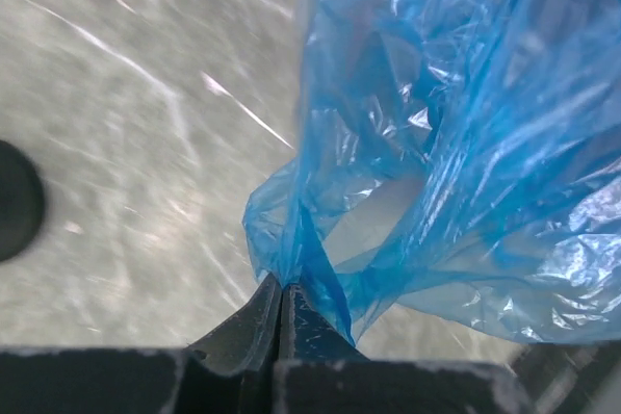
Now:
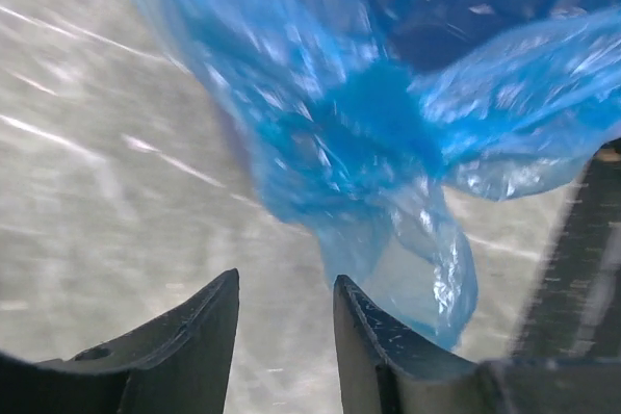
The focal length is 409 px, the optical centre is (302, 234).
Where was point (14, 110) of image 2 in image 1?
[91, 25]
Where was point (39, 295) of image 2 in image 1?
[103, 222]
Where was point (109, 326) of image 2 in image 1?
[166, 261]
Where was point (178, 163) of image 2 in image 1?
[251, 113]
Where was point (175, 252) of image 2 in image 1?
[236, 202]
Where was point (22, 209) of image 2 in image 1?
[92, 134]
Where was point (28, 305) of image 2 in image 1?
[93, 229]
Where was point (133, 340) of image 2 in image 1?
on the gripper
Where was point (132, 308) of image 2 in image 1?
[189, 249]
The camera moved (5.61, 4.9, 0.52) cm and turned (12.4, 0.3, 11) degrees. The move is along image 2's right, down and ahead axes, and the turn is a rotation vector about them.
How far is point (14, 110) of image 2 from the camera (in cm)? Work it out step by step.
In image 1: (91, 25)
Lens distortion: small
Without the rotation = (91, 25) rotated by (-12.4, -0.3, -11) degrees = (78, 166)
Parallax in x = 78 - 14 = 64 px
Pixels from centre = 78 - 302 = -224 px
Depth = (focal length * move right - pixels from centre * move ahead) / parallax = (409 * 5.61 - (-224) * 0.52) / 64 = (2294.49 - (-116.48)) / 64 = 2410.97 / 64 = 37.7 cm
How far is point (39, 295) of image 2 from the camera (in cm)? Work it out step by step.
In image 1: (103, 222)
Lens distortion: small
Without the rotation = (103, 222) rotated by (-12.4, -0.3, -11) degrees = (105, 351)
Parallax in x = 105 - 39 = 66 px
Pixels from centre = 105 - 302 = -197 px
Depth = (focal length * move right - pixels from centre * move ahead) / parallax = (409 * 5.61 - (-197) * 0.52) / 66 = (2294.49 - (-102.44)) / 66 = 2396.93 / 66 = 36.3 cm
